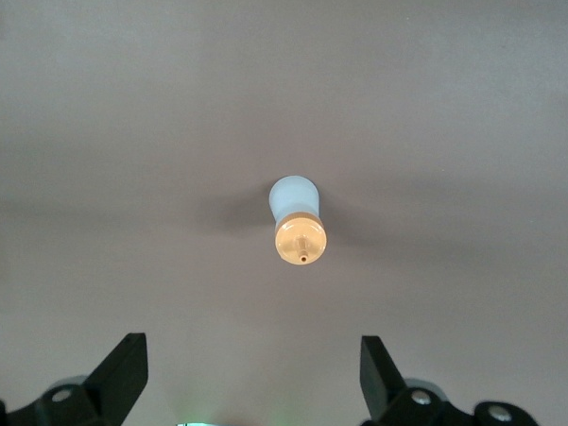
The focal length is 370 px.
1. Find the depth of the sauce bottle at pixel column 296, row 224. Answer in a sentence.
The range from the camera to the sauce bottle at pixel column 296, row 224 is 37 centimeters.
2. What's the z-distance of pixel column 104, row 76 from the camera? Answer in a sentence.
The estimated depth of pixel column 104, row 76 from the camera is 47 centimeters.
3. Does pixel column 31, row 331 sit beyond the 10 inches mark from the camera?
Yes.
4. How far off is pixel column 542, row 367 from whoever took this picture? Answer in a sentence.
Pixel column 542, row 367 sits 63 centimeters from the camera.
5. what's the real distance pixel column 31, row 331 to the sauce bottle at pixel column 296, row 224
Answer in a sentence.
The vector from pixel column 31, row 331 to the sauce bottle at pixel column 296, row 224 has a length of 50 centimeters.
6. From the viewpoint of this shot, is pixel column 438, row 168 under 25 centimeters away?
No.
